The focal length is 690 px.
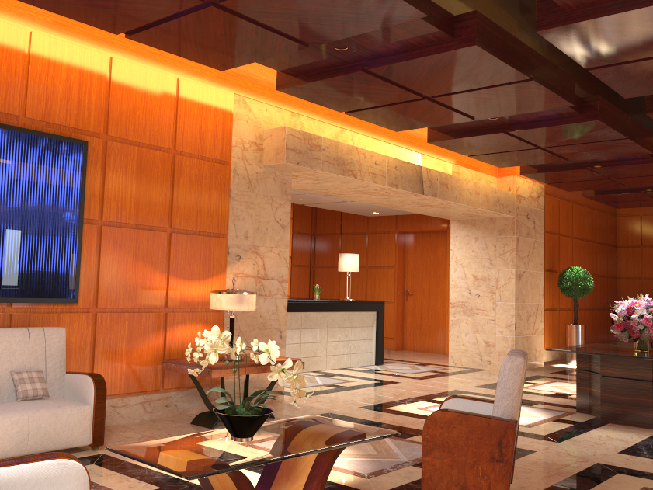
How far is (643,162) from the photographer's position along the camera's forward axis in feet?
33.1

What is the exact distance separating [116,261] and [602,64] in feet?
15.2

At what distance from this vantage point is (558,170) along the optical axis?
10869 millimetres

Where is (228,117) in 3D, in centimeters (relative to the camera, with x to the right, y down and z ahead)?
(-108, -140, 751)

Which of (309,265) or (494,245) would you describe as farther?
(309,265)

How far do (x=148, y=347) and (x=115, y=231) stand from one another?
119cm

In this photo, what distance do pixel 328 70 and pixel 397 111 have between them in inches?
53.3

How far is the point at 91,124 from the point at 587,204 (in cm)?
1322

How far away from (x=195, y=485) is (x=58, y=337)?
6.21ft

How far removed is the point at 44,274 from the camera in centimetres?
577

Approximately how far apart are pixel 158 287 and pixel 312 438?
3.32 metres

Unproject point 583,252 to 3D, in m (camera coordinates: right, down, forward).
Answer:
(5.92, 0.17, 16.12)

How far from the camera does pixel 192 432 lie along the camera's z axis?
6223mm

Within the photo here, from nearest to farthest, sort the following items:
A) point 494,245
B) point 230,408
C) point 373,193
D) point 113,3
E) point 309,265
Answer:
1. point 230,408
2. point 113,3
3. point 373,193
4. point 494,245
5. point 309,265

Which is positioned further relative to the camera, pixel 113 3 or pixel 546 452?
pixel 546 452

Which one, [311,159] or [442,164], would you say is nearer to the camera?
[311,159]

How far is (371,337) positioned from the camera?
40.5 feet

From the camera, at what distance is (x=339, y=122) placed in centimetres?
910

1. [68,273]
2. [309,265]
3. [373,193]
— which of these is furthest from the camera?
[309,265]

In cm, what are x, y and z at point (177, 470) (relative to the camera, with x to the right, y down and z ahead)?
(-68, 102, 312)

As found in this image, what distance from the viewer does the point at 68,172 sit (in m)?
5.95

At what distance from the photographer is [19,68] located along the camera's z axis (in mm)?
5663

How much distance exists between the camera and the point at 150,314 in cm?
667
